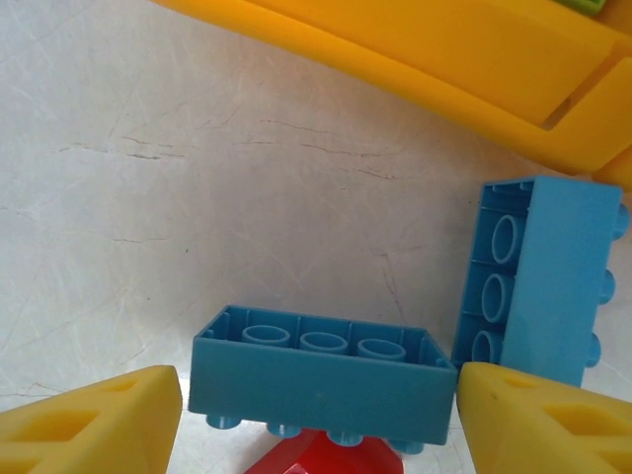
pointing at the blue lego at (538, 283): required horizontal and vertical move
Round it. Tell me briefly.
Translate 5 centimetres to the right and 2 centimetres up.

